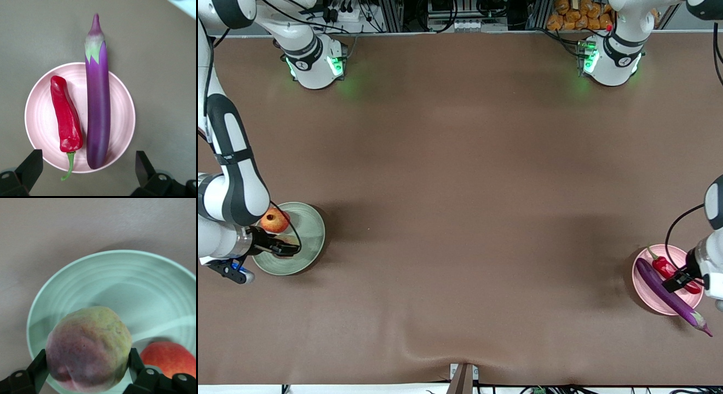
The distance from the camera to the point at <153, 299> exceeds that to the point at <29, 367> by seven centimetres.
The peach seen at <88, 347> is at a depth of twelve centimetres.
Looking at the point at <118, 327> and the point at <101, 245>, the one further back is the point at <101, 245>.
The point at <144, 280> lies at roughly eighteen centimetres from the camera.
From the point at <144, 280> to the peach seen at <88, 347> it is ten centimetres.
